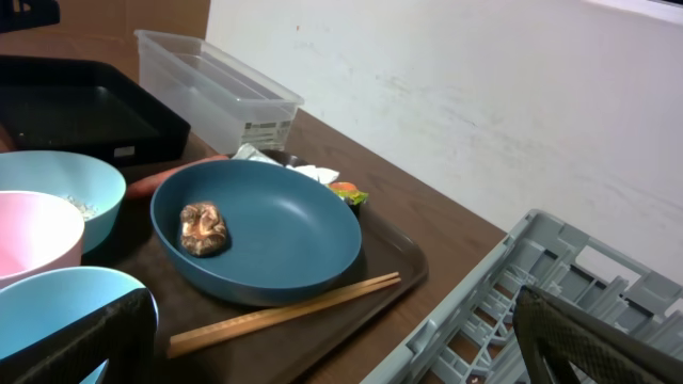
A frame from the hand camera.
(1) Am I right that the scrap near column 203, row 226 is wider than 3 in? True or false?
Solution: False.
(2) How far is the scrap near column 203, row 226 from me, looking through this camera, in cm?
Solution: 33.3 cm.
